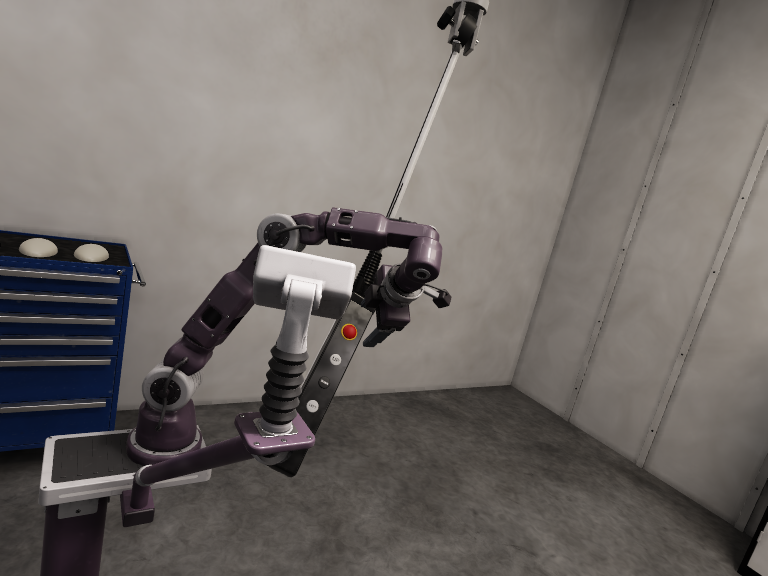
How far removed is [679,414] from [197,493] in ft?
10.255

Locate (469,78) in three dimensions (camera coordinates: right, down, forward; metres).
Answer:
(0.588, -1.440, 3.177)

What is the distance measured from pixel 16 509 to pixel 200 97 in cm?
199.5

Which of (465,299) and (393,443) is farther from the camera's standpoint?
(465,299)

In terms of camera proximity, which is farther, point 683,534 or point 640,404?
point 640,404

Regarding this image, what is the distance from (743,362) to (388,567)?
2.576m

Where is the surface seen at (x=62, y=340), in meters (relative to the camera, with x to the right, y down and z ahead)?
(-1.324, 0.216, 1.903)

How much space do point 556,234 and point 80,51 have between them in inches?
142.76

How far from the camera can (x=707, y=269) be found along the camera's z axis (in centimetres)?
315.3

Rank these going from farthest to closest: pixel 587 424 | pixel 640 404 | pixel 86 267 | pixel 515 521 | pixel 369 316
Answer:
pixel 587 424, pixel 640 404, pixel 515 521, pixel 86 267, pixel 369 316

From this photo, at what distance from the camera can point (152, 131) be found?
229.9cm

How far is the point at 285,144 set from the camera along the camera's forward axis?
2659mm

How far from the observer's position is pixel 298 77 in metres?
2.586

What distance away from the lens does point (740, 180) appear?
9.952 feet

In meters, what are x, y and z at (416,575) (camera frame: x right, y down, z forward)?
(0.138, 1.224, 1.968)

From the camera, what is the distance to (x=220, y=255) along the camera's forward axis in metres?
2.655

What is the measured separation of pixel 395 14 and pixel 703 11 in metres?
2.277

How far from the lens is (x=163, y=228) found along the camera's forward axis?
8.060ft

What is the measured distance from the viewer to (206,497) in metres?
2.126

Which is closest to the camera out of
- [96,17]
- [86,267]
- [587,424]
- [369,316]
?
[369,316]

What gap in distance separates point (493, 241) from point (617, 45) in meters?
1.924

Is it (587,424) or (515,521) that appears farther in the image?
(587,424)

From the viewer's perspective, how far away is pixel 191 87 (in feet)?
7.644
